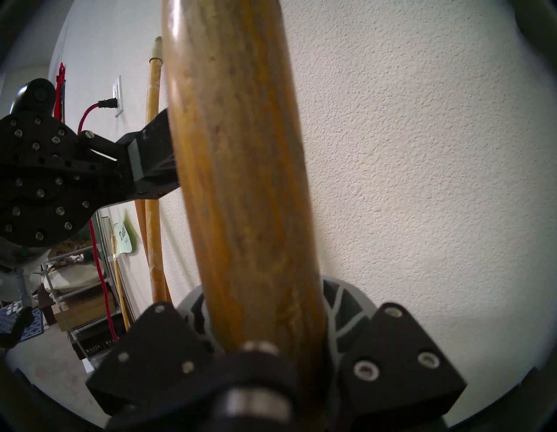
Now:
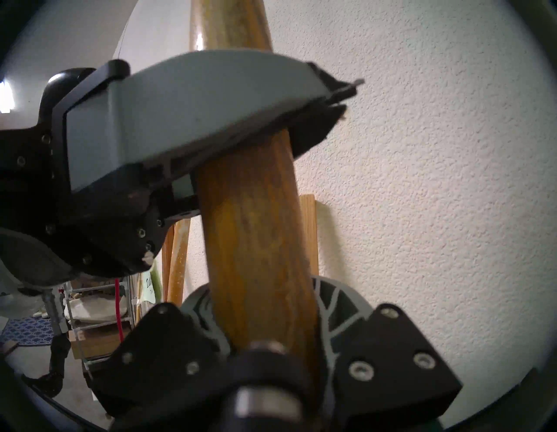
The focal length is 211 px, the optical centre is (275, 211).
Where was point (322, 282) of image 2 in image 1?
on the gripper
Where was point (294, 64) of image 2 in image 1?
out of view
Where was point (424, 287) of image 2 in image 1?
[349, 140]
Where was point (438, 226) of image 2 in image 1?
[353, 92]
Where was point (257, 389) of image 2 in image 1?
on the gripper
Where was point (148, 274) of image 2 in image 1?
[121, 226]
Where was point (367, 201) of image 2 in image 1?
[302, 85]
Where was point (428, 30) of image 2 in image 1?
out of view
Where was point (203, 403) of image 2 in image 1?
on the gripper
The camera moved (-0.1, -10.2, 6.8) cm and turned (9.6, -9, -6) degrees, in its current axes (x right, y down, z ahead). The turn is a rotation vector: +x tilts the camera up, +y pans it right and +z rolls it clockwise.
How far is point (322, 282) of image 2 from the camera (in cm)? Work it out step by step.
In image 1: it moves with the camera, so can't triangulate
Depth by eye ≈ 9.9 cm
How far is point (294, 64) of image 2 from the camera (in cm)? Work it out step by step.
In image 1: out of view, so can't triangulate
Depth by eye ≈ 5.7 cm
